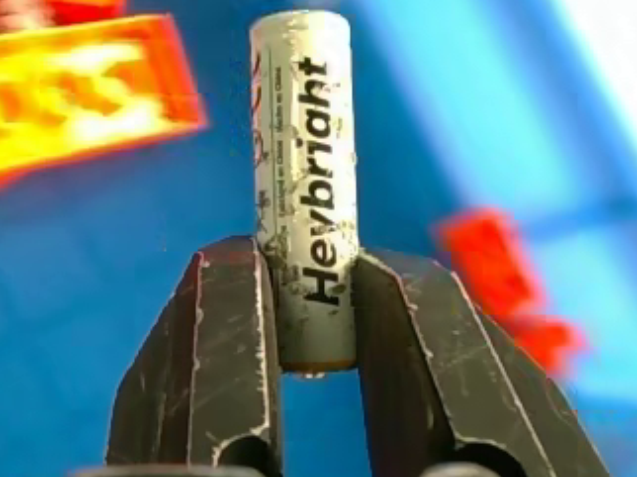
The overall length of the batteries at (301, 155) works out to 0.050 m.
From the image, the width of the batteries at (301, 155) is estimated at 0.014 m.
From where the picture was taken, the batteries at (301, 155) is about 0.107 m away.
